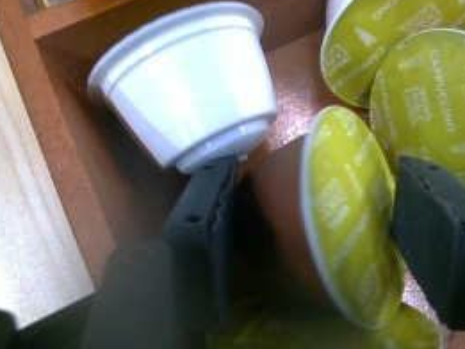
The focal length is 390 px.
In a left-to-right mirrored copy of this picture, which half holds the brown coffee capsule located at 342,209: right or left?
[A] right [B] left
[B]
Reading this photo right to left, which comes first, the brown coffee capsule located at 342,209 or the white capsule located at 191,84?
[A] the white capsule [B] the brown coffee capsule
[B]
